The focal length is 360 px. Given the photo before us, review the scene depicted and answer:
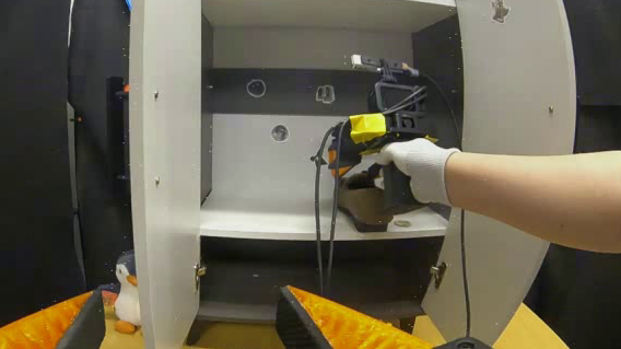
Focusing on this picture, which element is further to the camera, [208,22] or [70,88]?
[70,88]

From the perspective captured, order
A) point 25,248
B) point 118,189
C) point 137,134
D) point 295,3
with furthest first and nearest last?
point 118,189 > point 25,248 > point 295,3 > point 137,134

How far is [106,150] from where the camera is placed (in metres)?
1.05

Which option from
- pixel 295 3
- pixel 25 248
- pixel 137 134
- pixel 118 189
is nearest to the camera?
pixel 137 134

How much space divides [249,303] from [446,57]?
0.67m

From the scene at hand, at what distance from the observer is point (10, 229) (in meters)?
0.73

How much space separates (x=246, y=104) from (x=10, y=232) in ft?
2.67

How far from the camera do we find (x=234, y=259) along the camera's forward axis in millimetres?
808

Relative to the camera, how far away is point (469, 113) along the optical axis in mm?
580

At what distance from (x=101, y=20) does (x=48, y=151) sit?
0.56 metres

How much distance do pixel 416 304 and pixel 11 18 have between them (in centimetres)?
131.2

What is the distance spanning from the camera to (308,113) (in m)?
0.85

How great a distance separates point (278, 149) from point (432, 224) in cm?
42.6

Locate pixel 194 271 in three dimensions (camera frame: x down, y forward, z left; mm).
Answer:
(186, 533, 180)

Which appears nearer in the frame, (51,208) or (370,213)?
(370,213)

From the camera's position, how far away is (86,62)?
948 millimetres

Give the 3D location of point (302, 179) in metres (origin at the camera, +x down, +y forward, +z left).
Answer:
(0.016, 0.891, 0.020)

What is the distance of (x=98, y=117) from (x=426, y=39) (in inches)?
41.42

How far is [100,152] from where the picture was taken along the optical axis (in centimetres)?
104.8

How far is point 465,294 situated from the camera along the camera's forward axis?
0.53 meters

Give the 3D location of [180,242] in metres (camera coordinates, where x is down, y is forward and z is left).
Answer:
(0.108, 0.444, 0.170)

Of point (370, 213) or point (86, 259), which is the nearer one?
point (370, 213)

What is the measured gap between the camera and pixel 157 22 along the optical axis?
0.30 meters
